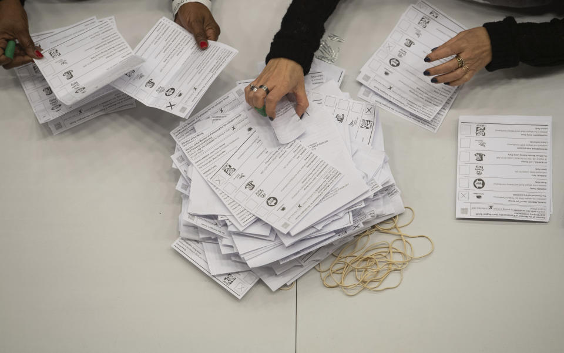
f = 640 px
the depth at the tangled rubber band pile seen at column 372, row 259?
In camera coordinates, the tangled rubber band pile seen at column 372, row 259 has a depth of 4 feet.
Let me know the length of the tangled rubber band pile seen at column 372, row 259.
The estimated length of the tangled rubber band pile seen at column 372, row 259 is 1 foot.
